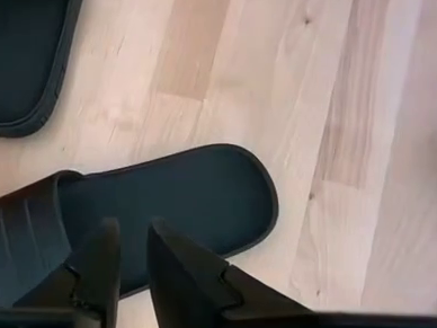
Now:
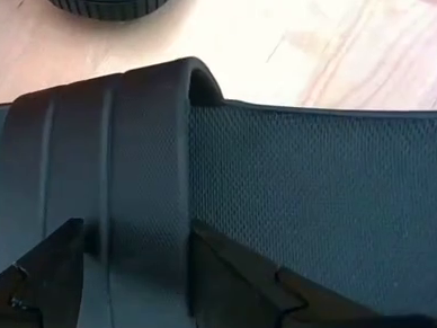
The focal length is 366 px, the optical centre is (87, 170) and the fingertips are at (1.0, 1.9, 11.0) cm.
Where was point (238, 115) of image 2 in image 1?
[89, 186]
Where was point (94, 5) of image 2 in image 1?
[9, 134]
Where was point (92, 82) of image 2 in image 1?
[16, 193]
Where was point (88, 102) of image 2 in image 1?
[17, 205]
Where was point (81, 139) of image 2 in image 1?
[19, 225]
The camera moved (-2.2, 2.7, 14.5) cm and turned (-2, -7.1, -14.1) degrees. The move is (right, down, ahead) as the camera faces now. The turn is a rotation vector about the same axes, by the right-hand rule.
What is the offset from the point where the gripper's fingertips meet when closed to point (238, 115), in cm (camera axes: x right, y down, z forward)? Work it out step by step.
Match in image 1: (89, 186)
Lens distortion: small
With the camera's turn undone = (89, 186) rotated by (2, 7.1, 14.1) degrees = (132, 179)
Shift in x = 132 − 238 = -106 px
Pixels from centre = 132 − 87 = 45 px
Depth = (focal length × move right − pixels from centre × move ahead) ÷ shift = (366 × (-2.2) − 45 × 14.5) ÷ (-106) = (-805.2 − 652.5) ÷ (-106) = -1457.7 ÷ (-106) = 13.8 cm
Right of the camera = (x − centre x) × depth ÷ focal length = (238 − 87) × 13.8 ÷ 366 = 5.7 cm
Down from the camera = (y − centre y) × depth ÷ focal length = (115 − 170) × 13.8 ÷ 366 = -2.1 cm
Offset = (right, down, depth) − fingertips = (5.7, -2.1, 13.8) − (1.0, 1.9, 11.0) = (4.7, -4.0, 2.8) cm
Between the fingers? no
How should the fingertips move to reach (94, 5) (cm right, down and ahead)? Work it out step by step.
Match in image 1: (9, 134)
Lens distortion: small
With the camera's turn undone = (9, 134) rotated by (2, 7.1, 14.1) degrees = (67, 110)
Shift in y = 110 − 5 = 105 px
Pixels from centre = 110 − 170 = -60 px
Depth = (focal length × move down − pixels from centre × move ahead) ÷ shift = (366 × 2.7 − (-60) × 14.5) ÷ 105 = (988.2 − (-870)) ÷ 105 = 1858.2 ÷ 105 = 17.7 cm
Right of the camera = (x − centre x) × depth ÷ focal length = (94 − 87) × 17.7 ÷ 366 = 0.3 cm
Down from the camera = (y − centre y) × depth ÷ focal length = (5 − 170) × 17.7 ÷ 366 = -8.0 cm
Offset = (right, down, depth) − fingertips = (0.3, -8.0, 17.7) − (1.0, 1.9, 11.0) = (-0.7, -9.9, 6.7) cm
Between the fingers? no
